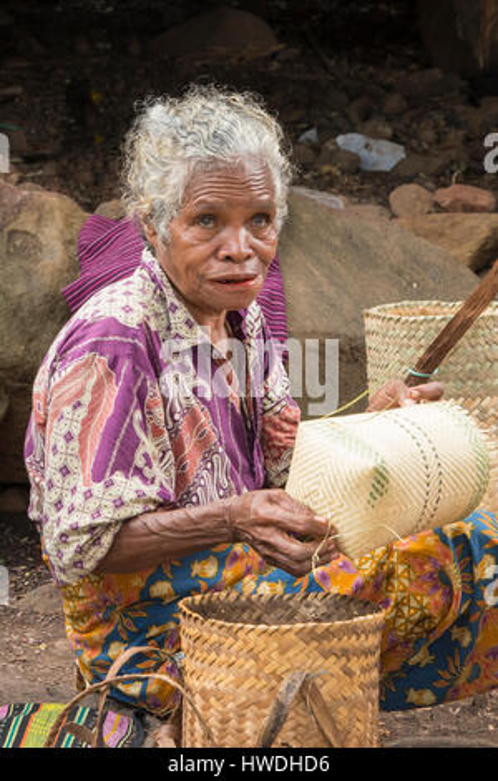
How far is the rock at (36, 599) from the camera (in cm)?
393.8
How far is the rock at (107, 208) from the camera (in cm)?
416.8
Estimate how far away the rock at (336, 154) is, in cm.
624.2
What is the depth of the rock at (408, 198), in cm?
577.0
